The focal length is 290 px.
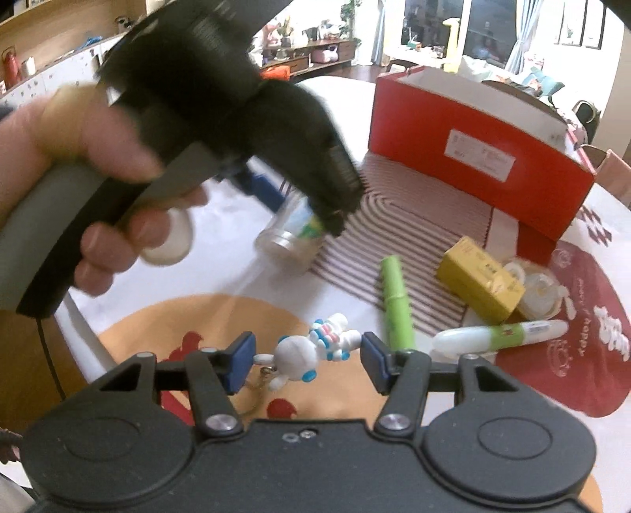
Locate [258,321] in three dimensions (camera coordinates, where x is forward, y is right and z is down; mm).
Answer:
(203, -36, 37)

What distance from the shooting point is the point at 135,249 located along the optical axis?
0.354ft

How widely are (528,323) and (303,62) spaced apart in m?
3.558

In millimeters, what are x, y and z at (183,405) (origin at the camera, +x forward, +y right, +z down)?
(161, -81, 87)

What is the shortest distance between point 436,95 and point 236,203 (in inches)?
9.61

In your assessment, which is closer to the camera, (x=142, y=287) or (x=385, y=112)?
(x=142, y=287)

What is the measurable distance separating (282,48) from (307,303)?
10.891 feet

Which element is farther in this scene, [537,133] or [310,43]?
[310,43]

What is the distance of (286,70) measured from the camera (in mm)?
2420

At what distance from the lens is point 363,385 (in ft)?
0.573

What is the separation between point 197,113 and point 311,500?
0.128 m

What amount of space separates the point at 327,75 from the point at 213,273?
154.62 inches

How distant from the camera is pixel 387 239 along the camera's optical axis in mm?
256

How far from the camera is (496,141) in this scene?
247 millimetres

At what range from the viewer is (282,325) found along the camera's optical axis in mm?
201

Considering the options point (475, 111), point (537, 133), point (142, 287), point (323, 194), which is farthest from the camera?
point (537, 133)

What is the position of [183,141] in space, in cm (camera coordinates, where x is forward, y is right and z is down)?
(10.7, -5.4, -5.4)

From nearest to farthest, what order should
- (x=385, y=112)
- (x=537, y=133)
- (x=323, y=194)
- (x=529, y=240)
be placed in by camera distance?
1. (x=323, y=194)
2. (x=529, y=240)
3. (x=385, y=112)
4. (x=537, y=133)

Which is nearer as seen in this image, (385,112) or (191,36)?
(191,36)

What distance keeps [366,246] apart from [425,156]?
0.533 ft

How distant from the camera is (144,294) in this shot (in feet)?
0.697

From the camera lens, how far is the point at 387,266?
215 mm

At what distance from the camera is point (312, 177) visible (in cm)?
14.3
